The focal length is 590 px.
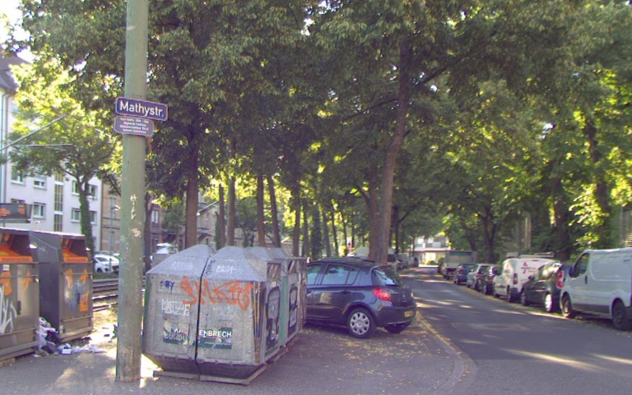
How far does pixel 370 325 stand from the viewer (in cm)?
1320

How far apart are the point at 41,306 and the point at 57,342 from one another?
860 millimetres

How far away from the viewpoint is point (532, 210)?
44282 mm

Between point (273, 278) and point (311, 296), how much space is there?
173 inches

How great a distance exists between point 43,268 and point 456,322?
386 inches

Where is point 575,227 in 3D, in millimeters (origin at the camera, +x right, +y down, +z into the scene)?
(12836, 1505, 32002)

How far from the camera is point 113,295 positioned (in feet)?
22.2

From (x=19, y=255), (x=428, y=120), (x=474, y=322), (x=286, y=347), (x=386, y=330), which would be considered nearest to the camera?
(x=19, y=255)

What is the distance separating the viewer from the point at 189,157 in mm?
15450

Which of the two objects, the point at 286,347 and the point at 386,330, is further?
the point at 386,330

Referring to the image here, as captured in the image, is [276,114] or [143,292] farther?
[276,114]

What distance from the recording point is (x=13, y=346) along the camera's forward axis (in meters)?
7.64

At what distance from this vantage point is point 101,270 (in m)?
32.6

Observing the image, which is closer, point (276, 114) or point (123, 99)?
point (123, 99)

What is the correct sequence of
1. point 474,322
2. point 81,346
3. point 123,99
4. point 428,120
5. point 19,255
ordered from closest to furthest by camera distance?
point 123,99
point 19,255
point 81,346
point 474,322
point 428,120

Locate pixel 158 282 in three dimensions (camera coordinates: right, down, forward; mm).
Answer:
(-1934, 994, 7044)

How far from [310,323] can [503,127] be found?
11217 mm

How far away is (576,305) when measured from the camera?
17.4 metres

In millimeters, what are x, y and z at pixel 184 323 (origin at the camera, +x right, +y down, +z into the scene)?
(-1596, 1454, 6949)

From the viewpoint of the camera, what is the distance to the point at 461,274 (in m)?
39.9

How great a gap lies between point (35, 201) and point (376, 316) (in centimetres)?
4834

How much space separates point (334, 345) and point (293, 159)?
53.6 feet

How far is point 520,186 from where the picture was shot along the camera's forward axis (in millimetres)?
36171
